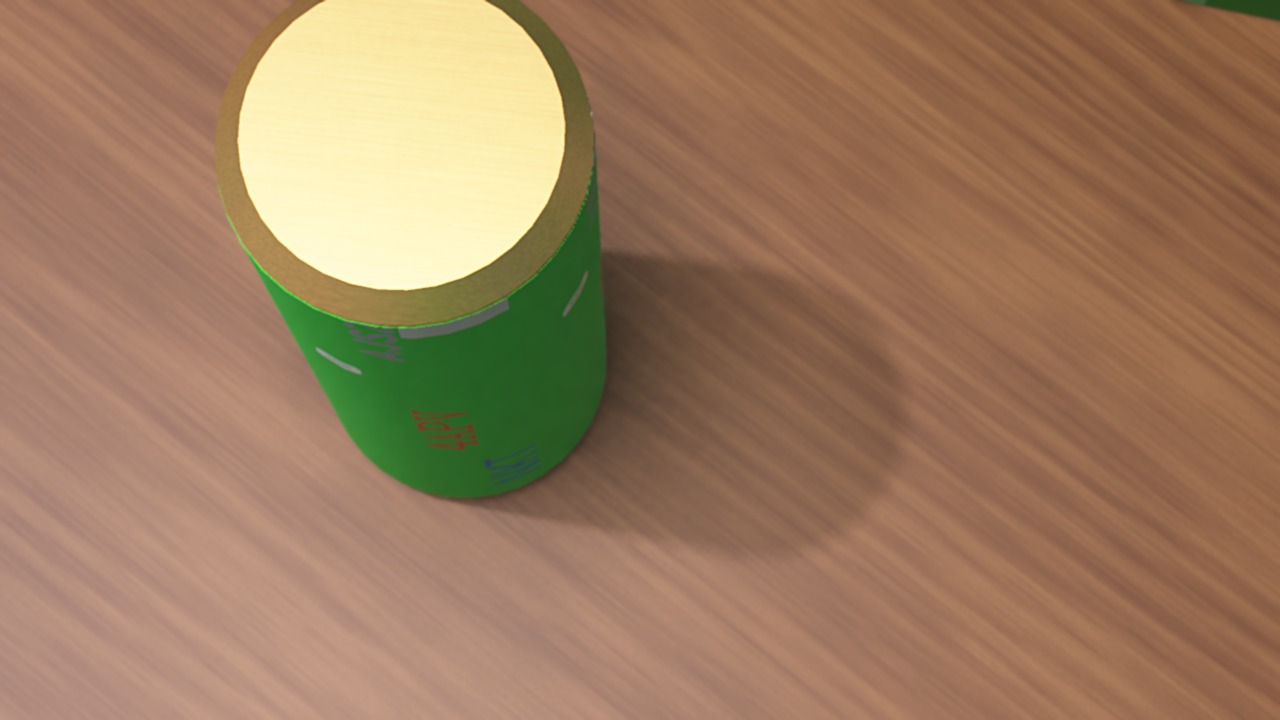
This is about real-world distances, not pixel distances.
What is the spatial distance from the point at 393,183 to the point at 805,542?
5.96 inches

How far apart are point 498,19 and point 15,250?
16.9 cm

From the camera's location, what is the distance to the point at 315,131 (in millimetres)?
325

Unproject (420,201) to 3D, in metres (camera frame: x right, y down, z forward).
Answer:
(-0.030, -0.022, 0.322)

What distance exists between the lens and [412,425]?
15.13 inches

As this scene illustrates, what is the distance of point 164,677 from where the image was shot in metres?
0.44

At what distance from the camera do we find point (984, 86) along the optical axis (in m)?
0.47

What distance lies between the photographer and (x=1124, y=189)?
0.46m

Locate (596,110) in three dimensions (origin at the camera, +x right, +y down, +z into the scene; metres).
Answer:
(-0.009, -0.050, 0.467)

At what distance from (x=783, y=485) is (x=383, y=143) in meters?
0.15

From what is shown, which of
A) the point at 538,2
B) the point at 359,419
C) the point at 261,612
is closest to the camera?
the point at 359,419

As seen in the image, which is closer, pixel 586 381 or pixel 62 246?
pixel 586 381

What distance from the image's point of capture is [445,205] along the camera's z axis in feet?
1.06

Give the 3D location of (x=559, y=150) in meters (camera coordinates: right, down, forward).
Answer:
(-0.011, -0.029, 0.324)

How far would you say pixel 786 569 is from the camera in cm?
44.5

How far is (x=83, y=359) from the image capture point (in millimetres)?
455

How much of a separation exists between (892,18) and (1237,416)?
10.4 cm

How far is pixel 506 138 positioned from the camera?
32.4cm

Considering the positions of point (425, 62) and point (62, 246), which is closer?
point (425, 62)

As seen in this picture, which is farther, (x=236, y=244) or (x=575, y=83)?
(x=236, y=244)

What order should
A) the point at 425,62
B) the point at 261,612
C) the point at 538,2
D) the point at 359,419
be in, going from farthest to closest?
1. the point at 538,2
2. the point at 261,612
3. the point at 359,419
4. the point at 425,62

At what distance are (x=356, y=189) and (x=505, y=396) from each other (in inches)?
2.43

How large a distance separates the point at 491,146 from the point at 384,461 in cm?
11.9
